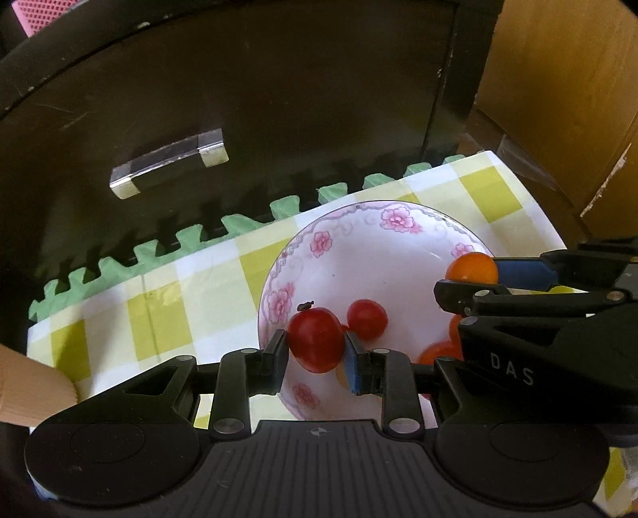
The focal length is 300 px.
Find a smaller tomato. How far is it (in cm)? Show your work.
Pixel: (366, 318)
Edges: (350, 304), (382, 333)
Size in the image = sqrt((382 - 350)**2 + (333 - 304)**2) = 43 px
Real size ~ 3.0 cm
Distance from the camera = focal length * real size / size in the image = 300 * 3.0 / 43 = 20.9 cm
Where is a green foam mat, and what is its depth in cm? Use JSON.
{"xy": [199, 235], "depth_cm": 25.6}
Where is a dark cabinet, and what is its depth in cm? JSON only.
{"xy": [279, 99], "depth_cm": 18.6}
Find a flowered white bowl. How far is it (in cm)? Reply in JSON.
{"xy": [319, 243], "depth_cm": 22.3}
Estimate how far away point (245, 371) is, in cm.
8.9
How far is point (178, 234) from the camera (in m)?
0.257
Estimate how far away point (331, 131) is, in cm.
22.5
